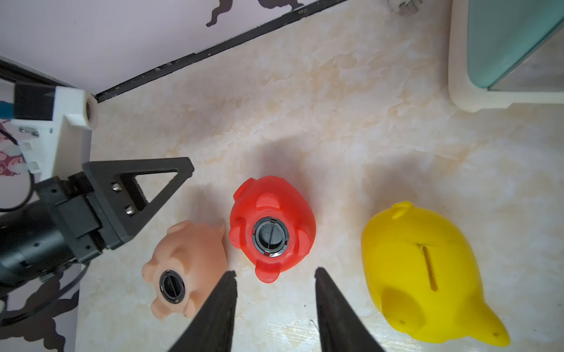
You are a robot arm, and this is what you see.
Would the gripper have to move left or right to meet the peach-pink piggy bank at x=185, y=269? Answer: Left
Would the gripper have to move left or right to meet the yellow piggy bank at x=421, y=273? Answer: Right
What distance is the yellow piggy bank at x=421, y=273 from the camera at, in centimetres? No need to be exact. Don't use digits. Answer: Seventeen centimetres
